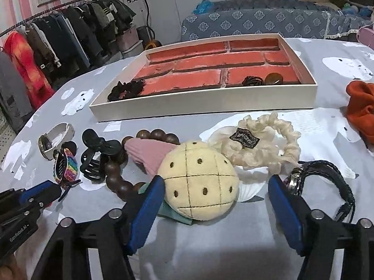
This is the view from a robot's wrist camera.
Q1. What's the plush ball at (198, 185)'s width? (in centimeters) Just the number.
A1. 5.9

